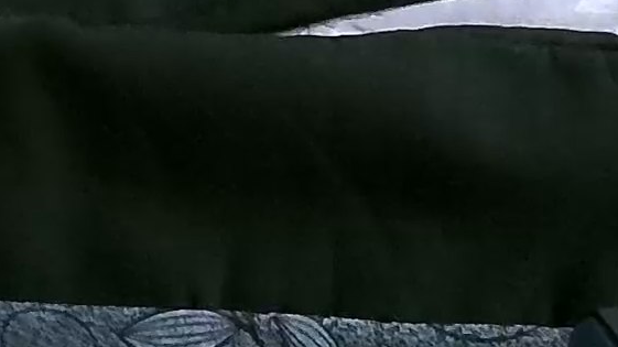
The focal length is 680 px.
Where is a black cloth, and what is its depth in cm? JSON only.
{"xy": [440, 173], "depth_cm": 24.6}
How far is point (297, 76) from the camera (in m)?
0.255
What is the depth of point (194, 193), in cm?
26.4
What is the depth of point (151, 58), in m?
0.259
